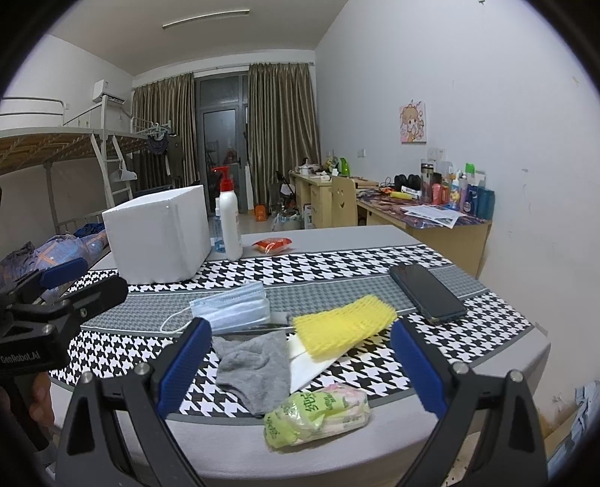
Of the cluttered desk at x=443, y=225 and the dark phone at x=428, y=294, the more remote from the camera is the cluttered desk.
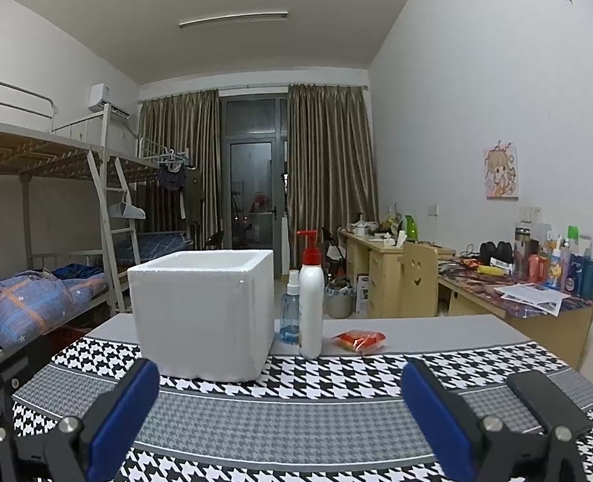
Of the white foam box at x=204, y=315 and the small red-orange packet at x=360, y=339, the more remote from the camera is the small red-orange packet.
